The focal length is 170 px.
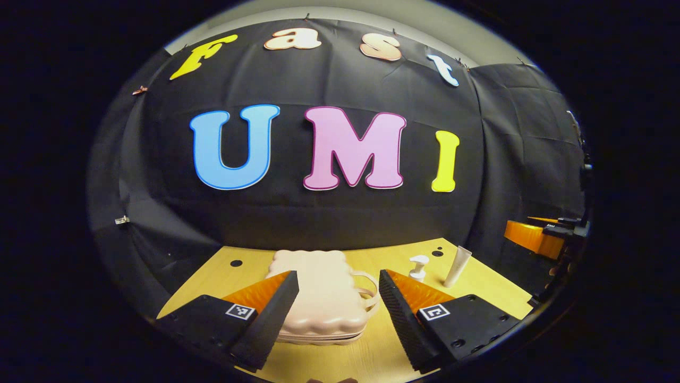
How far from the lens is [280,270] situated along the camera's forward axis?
36.2 centimetres

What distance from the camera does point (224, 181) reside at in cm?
48.3

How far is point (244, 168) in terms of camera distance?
1.610 ft

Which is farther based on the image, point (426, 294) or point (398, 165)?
point (398, 165)

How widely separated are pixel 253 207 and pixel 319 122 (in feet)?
1.33

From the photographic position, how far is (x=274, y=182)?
536 mm

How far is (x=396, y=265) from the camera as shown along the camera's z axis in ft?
1.91

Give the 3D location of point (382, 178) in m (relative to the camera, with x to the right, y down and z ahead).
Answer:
(0.154, -0.068, 0.594)

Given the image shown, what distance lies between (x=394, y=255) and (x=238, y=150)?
2.468 ft

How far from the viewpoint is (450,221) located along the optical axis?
730mm

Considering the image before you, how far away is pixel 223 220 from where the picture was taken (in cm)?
55.9

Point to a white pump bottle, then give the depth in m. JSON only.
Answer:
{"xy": [418, 268], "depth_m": 0.358}

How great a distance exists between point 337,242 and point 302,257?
25.0 centimetres

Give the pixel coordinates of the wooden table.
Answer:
(477, 288)

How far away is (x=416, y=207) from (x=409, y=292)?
0.63m

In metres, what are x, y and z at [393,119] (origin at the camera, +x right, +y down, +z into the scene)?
(0.201, -0.318, 0.556)

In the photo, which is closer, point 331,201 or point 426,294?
point 426,294

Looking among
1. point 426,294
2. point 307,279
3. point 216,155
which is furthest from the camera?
point 216,155

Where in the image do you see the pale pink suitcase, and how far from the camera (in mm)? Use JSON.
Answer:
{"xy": [319, 298], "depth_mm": 277}

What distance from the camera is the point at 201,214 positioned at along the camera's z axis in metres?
0.53

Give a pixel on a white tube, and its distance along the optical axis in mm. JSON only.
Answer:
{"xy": [456, 266], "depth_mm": 396}
